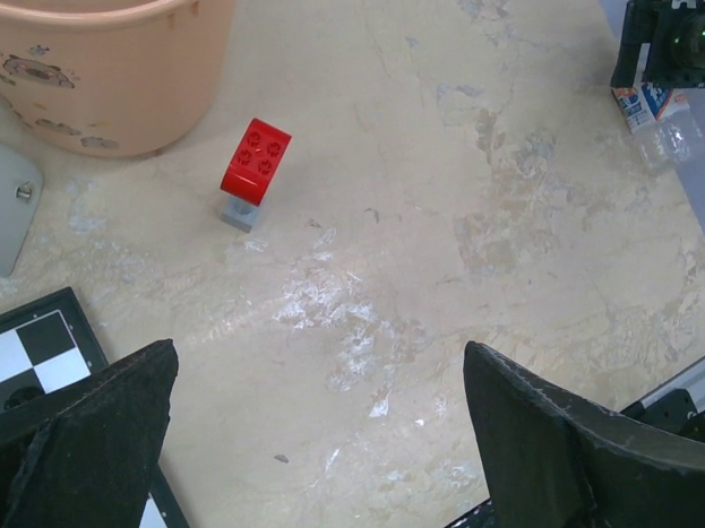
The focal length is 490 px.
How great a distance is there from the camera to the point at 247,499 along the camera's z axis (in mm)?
447

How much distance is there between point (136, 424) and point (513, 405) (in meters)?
0.088

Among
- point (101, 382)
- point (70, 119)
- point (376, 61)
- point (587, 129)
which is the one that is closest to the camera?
point (101, 382)

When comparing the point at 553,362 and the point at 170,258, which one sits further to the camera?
the point at 553,362

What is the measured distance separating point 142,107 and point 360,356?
308 millimetres

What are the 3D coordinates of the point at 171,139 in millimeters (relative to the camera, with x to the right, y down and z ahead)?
(-175, -120, 467)

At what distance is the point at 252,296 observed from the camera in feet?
1.589

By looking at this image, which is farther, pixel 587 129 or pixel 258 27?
pixel 587 129

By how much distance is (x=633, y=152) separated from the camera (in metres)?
0.689

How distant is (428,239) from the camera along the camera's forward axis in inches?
22.00

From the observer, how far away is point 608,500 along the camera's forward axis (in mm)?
70

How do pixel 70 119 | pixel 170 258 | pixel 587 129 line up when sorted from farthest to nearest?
pixel 587 129, pixel 170 258, pixel 70 119

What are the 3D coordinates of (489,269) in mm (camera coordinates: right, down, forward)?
(162, 7, 578)

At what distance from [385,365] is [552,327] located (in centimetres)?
22.4

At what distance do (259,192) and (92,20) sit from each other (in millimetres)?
144

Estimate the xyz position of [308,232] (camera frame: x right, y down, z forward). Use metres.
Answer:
(-0.047, -0.033, 0.515)

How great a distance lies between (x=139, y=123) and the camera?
1.296 feet

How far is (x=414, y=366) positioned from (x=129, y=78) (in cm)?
37.8

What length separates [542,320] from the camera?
0.589 metres

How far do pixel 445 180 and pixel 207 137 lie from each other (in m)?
0.274

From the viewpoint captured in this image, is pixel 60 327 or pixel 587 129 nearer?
pixel 60 327

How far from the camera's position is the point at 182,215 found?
0.477 metres

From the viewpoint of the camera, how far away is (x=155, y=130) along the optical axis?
425 mm
